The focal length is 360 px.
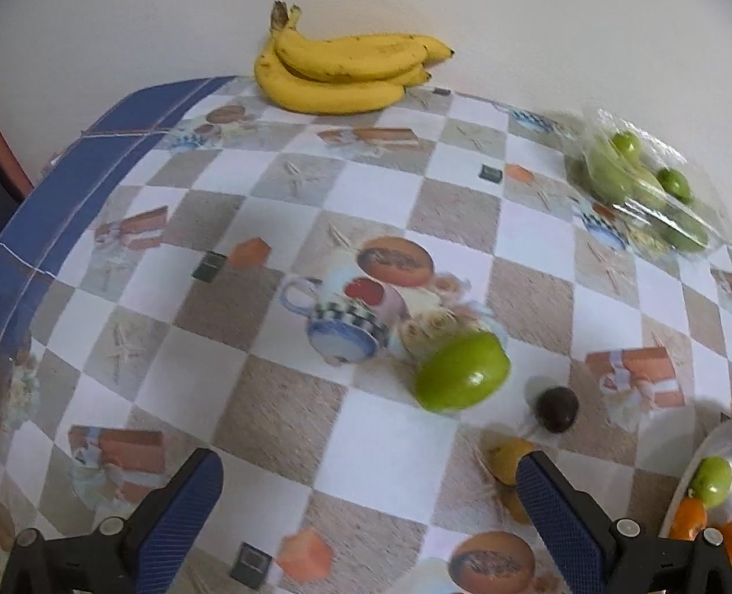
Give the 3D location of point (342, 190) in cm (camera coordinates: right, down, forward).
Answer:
(-1.9, -8.7, 27.8)

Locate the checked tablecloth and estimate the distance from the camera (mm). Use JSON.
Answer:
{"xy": [268, 403], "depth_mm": 193}

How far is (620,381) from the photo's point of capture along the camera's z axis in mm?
193

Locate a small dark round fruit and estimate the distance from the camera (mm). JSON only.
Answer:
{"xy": [559, 410], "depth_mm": 170}

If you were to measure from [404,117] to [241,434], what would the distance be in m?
0.333

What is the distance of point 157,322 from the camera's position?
0.222m

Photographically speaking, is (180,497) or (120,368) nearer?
(180,497)

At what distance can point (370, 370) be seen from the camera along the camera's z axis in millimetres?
203

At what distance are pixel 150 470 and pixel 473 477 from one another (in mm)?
194

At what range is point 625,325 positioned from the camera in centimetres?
21.5

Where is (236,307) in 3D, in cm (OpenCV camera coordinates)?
(-8.7, 0.6, 22.6)

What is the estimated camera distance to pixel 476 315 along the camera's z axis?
0.723 feet

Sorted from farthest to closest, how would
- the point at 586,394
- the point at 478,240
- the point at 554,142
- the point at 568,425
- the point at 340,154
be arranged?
the point at 554,142 > the point at 340,154 > the point at 478,240 > the point at 586,394 > the point at 568,425

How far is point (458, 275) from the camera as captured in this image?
0.236 metres

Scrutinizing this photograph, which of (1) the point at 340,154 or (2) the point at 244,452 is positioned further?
(1) the point at 340,154

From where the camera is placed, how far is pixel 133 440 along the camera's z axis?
0.178 meters

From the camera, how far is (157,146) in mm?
341

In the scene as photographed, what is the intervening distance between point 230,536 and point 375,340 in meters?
0.145

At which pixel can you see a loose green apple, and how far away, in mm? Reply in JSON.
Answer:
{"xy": [461, 372], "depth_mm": 170}

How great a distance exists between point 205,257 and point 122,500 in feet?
0.602
